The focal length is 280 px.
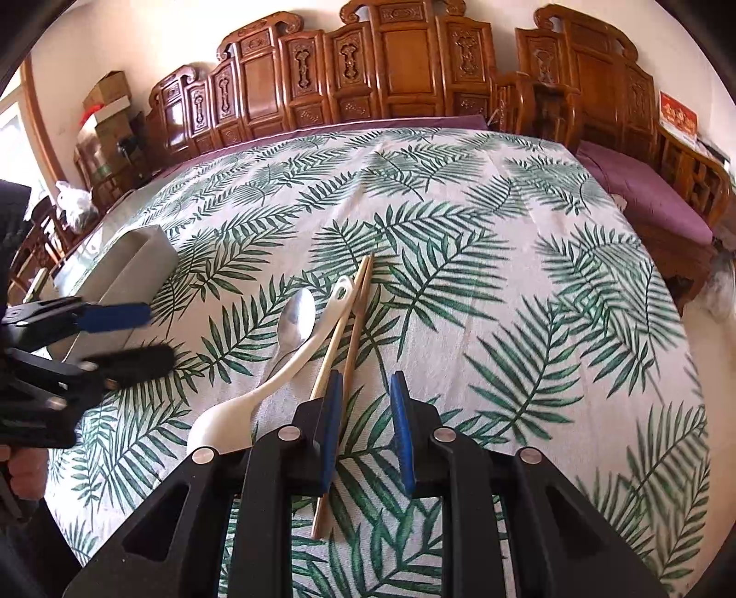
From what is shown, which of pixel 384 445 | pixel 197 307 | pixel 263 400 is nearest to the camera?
pixel 384 445

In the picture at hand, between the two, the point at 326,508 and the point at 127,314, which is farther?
the point at 127,314

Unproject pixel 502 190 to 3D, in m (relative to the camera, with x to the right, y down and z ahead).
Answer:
(0.160, -0.142, 0.286)

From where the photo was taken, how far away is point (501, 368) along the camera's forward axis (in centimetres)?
15.7

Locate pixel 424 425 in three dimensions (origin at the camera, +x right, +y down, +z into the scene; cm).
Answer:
(1.9, 3.7, 8.5)

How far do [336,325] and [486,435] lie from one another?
0.388ft

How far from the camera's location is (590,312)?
0.547 feet

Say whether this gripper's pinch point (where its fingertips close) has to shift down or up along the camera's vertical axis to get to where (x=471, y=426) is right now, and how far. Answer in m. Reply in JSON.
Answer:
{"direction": "down", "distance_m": 0.027}

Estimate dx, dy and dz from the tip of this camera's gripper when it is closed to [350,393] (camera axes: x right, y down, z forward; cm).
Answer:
(-1.0, 1.3, 3.3)

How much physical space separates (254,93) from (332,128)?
0.55 m

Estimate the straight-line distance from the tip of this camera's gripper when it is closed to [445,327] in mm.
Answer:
78

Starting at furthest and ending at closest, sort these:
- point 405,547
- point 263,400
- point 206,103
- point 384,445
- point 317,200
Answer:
point 206,103 > point 317,200 > point 263,400 > point 384,445 > point 405,547

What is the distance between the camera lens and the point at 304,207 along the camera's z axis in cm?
31.4

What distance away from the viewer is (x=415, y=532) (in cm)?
10.7

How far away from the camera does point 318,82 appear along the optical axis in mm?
939

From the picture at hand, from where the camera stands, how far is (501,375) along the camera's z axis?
0.504 feet

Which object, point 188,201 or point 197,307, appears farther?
point 188,201

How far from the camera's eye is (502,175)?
1.022 feet

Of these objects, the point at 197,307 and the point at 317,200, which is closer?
the point at 197,307

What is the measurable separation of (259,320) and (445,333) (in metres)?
0.14

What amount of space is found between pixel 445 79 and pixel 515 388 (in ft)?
3.89

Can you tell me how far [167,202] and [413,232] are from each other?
0.56m

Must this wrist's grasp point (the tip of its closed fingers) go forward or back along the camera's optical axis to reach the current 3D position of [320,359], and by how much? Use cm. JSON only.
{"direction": "forward", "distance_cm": 5.1}

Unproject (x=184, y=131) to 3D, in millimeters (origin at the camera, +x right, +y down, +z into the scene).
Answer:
(-1124, -1107, 1215)

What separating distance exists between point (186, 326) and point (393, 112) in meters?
1.15

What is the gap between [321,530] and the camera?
0.11 metres

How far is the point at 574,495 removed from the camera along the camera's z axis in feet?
0.15
